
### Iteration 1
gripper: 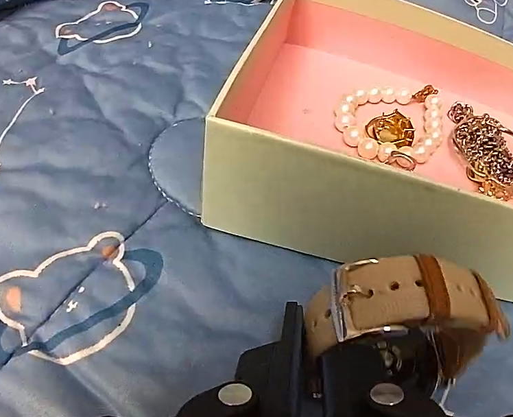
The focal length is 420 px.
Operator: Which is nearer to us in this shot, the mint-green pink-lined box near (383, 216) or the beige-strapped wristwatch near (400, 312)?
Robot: beige-strapped wristwatch
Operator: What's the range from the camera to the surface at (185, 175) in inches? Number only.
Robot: 6.6
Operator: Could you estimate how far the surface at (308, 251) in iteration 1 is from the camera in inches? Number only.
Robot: 5.9
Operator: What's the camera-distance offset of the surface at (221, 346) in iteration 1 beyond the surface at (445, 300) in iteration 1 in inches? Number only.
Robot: 1.4

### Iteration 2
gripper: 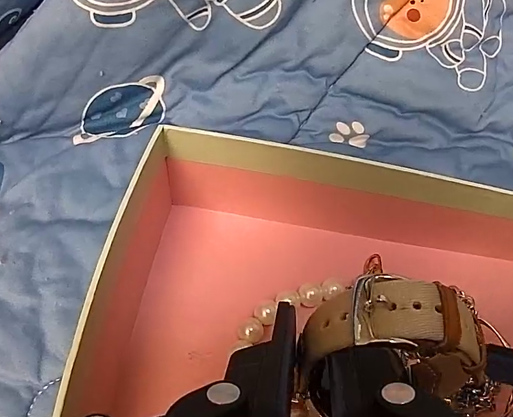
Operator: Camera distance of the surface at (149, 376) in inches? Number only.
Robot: 5.7
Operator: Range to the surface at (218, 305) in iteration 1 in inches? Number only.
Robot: 5.2
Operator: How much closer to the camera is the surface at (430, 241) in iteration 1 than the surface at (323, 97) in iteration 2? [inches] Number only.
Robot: 3.5
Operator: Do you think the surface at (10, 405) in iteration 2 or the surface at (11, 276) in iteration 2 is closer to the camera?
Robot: surface at (10, 405) in iteration 2
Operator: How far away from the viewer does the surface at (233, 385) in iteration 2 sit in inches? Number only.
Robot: 3.3
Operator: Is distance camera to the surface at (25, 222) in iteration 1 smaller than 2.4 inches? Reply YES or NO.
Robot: NO
